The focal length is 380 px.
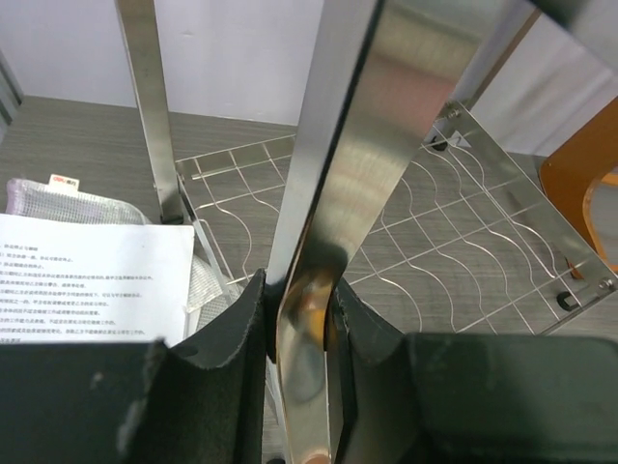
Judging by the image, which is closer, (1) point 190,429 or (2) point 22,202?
(1) point 190,429

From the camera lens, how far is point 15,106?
43.3cm

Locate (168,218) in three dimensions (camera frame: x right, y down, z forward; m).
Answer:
(-0.144, -0.015, 0.384)

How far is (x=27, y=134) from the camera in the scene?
42.0cm

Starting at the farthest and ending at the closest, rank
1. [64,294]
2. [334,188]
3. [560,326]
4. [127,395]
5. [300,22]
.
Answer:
1. [560,326]
2. [300,22]
3. [64,294]
4. [334,188]
5. [127,395]

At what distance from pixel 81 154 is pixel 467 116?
473 millimetres

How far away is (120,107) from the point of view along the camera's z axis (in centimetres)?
46.8

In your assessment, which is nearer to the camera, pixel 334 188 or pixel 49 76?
pixel 334 188

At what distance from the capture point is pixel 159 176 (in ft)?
1.11

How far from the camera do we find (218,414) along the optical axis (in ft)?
0.18

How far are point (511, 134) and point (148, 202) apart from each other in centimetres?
49.8

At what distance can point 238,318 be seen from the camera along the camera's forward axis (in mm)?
97

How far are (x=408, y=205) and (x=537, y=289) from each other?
179 mm

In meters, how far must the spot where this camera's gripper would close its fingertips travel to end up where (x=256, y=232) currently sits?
0.26

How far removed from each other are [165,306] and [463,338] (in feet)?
1.11

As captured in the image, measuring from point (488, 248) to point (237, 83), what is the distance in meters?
0.36

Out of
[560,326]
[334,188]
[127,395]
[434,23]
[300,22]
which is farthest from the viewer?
[560,326]

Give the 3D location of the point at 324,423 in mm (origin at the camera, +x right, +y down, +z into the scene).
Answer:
(6, 79, 157)

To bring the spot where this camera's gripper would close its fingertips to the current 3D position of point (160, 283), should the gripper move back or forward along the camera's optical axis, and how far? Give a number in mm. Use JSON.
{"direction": "forward", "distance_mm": 198}

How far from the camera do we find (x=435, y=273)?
42.0 cm

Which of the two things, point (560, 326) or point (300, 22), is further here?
point (560, 326)

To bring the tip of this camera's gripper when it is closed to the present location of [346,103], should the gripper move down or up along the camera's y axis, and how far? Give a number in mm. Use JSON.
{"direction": "up", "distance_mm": 39}

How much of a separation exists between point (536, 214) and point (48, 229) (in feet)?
1.79

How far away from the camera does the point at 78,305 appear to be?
12.93 inches

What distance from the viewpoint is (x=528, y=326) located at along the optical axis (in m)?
0.41

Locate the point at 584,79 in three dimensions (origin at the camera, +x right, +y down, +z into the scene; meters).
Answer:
(0.346, -0.194, 0.473)

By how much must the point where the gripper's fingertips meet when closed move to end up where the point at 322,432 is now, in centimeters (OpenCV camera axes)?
(0.8, 6.6, 1.1)
